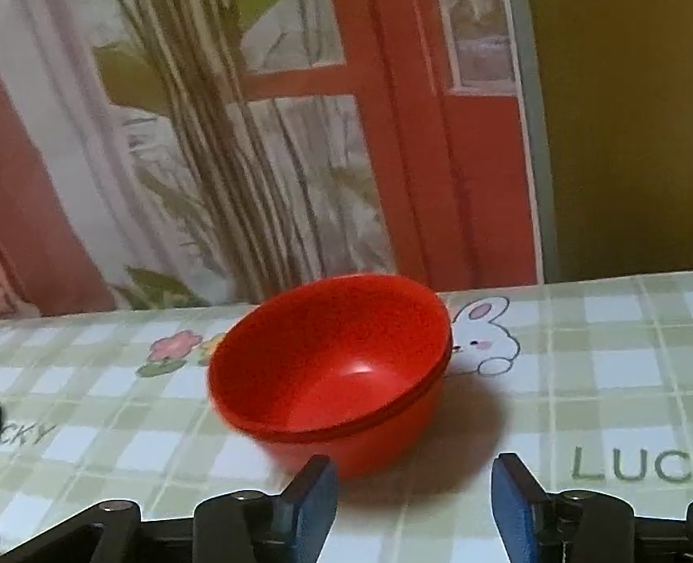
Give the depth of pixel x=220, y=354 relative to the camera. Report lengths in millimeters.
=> ~305mm.
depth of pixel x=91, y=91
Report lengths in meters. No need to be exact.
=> ~0.44m.
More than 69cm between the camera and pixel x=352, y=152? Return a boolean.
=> False
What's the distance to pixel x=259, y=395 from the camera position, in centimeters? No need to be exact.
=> ~31cm.
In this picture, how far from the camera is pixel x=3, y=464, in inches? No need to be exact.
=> ~14in.
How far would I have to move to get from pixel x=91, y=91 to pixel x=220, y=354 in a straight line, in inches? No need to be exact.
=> ~11in.
